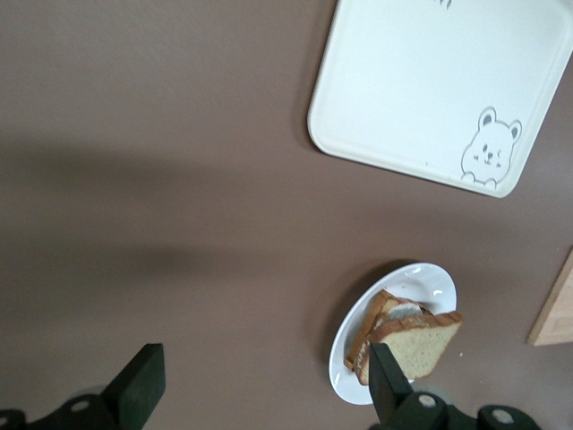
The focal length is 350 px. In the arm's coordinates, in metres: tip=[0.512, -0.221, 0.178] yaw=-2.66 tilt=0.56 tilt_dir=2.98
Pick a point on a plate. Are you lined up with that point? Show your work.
Plate: at (424, 282)
Spot straight below the gripper: (186, 217)
Error right in the picture ≈ 0.302 m
Error up in the picture ≈ -0.154 m
Picture right, in the arm's axes = (cos(yaw), sin(yaw)) = (cos(-2.66), sin(-2.66)) = (-0.886, -0.463)
Picture up, in the arm's axes = (-sin(yaw), cos(yaw)) = (0.463, -0.886)
Move = error right * picture right + error up * picture up = 0.302 * (-0.886, -0.463) + (-0.154) * (0.463, -0.886) = (-0.339, -0.003) m
New position = tip + move = (0.512, -0.221) + (-0.339, -0.003) = (0.173, -0.224) m
Distance to move = sqrt((-0.339)^2 + (-0.003)^2) = 0.339 m
Lined up (within 0.02 m)? 0.339 >= 0.02, so no
